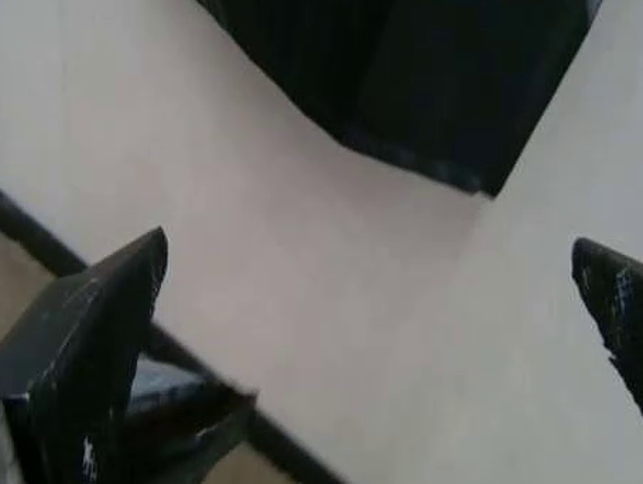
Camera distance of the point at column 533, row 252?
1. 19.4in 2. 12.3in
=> 2
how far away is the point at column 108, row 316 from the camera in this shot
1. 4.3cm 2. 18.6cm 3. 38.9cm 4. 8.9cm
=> 4
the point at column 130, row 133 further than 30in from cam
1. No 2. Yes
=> 1
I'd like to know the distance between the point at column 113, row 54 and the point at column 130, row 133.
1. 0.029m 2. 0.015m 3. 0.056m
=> 3
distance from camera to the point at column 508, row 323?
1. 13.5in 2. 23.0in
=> 1
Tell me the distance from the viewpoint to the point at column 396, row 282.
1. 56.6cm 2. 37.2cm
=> 2
